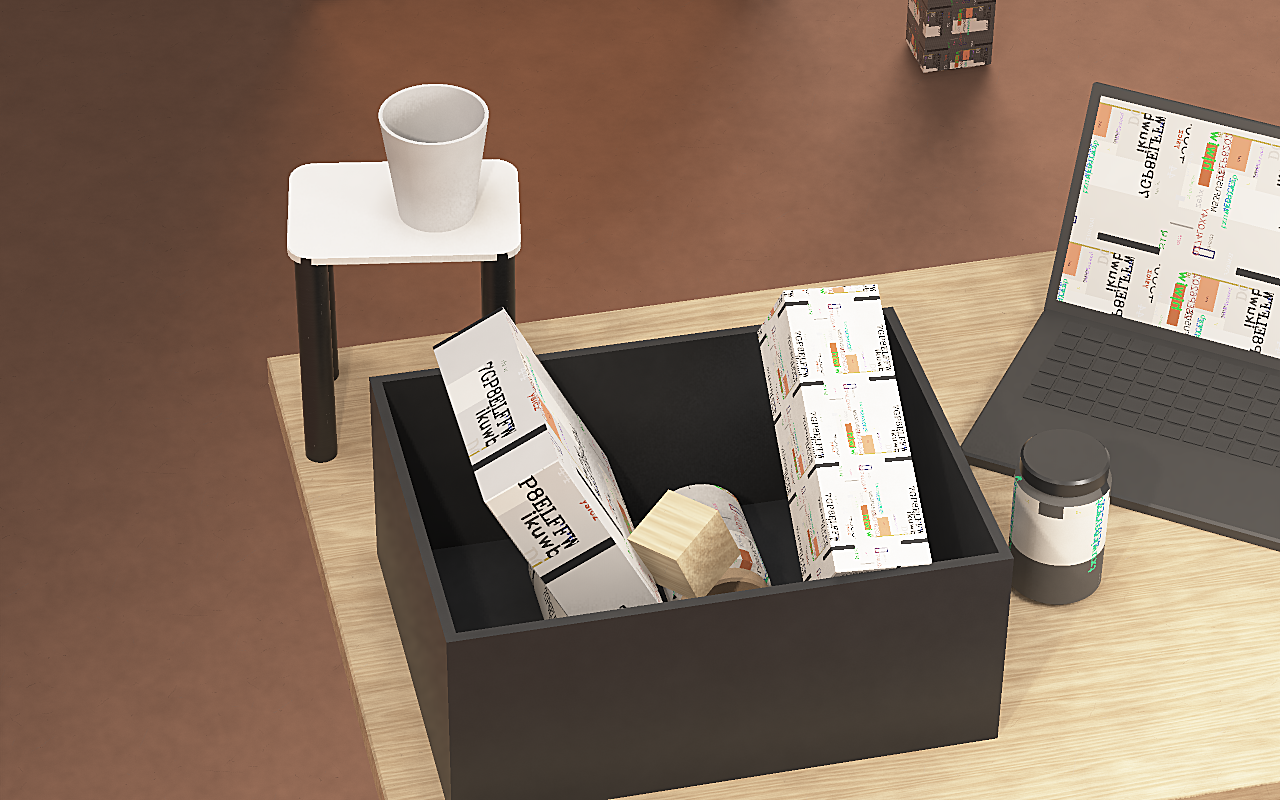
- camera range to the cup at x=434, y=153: 9 ft
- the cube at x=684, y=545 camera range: 9 ft
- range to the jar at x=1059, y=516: 9 ft
